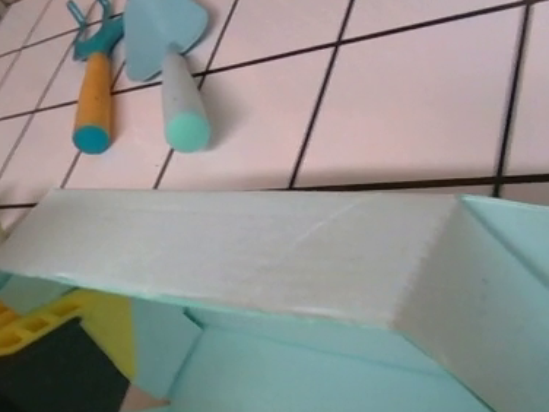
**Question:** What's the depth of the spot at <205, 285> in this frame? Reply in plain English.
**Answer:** I'd estimate 0.130m.

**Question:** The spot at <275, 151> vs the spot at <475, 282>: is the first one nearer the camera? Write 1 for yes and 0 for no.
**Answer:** 0

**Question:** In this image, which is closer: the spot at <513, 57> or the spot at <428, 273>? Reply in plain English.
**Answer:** The spot at <428, 273>.

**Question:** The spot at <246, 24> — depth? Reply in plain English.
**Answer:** Roughly 0.403m from the viewpoint.

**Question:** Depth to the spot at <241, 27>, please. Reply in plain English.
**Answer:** Its depth is about 0.403m.

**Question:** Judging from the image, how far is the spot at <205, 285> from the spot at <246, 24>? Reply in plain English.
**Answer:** Estimated: 0.307m.

